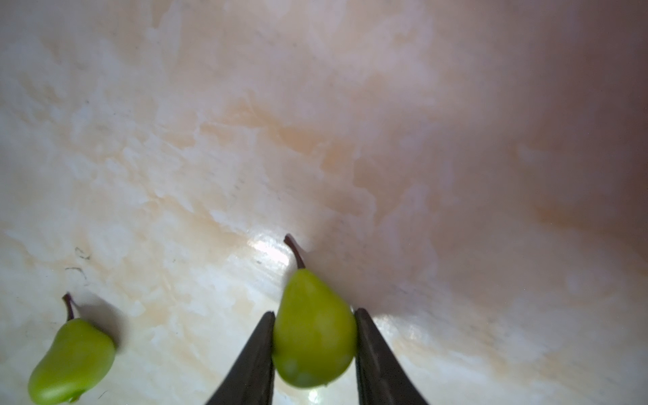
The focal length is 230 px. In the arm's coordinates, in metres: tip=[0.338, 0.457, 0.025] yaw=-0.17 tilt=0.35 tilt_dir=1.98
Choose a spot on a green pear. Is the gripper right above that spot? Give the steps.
Green pear: pixel (312, 329)
Where the gripper would land: (314, 323)
Offset right in the image ≈ 0.002 m
Offset up in the image ≈ 0.010 m, after correcting for the viewing angle (in raw pixels, the point is below the landing spot)
Image right, in the arm's axes = (cos(yaw), sin(yaw)) = (cos(-0.17), sin(-0.17)) = (0.986, -0.169)
Image up, in the arm's axes = (-sin(yaw), cos(yaw)) = (0.169, 0.986)
Move = offset right · image right + offset up · image up = 0.002 · (0.986, -0.169) + 0.010 · (0.169, 0.986) = (0.004, 0.010) m
Goal = tip + move = (0.338, 0.457) + (0.004, 0.010) = (0.342, 0.467) m
Distance to move = √(0.004² + 0.010²) = 0.011 m
Lined up (within 0.02 m)? 0.011 < 0.02, so yes
